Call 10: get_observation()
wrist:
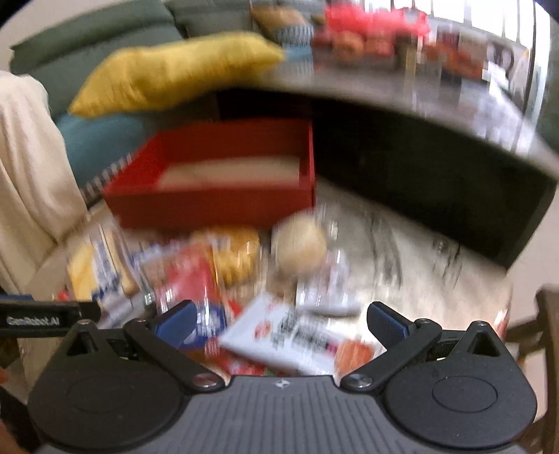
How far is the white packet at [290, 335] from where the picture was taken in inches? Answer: 7.9 inches
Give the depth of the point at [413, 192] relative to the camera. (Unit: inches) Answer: 13.7 inches
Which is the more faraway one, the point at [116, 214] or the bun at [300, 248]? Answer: The point at [116, 214]
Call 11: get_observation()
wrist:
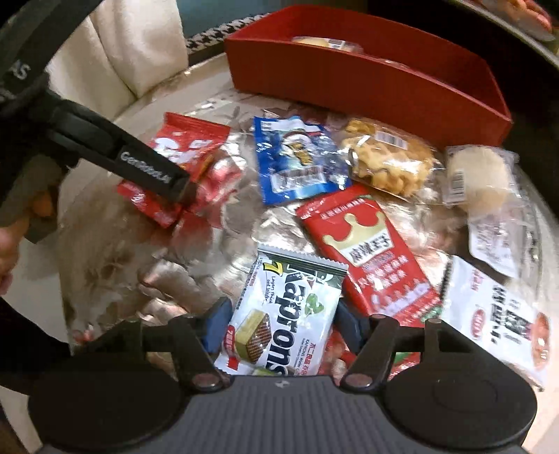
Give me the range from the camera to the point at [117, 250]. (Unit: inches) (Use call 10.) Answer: 9.6 inches
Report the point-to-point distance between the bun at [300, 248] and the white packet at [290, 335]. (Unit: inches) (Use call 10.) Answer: 3.3 inches
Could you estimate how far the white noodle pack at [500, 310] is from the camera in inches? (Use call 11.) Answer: 5.4 inches
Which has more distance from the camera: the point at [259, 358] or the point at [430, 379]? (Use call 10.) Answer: The point at [259, 358]
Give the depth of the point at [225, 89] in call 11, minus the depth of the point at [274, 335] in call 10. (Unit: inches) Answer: 2.7 inches
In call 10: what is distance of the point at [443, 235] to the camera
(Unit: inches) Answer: 13.4 inches
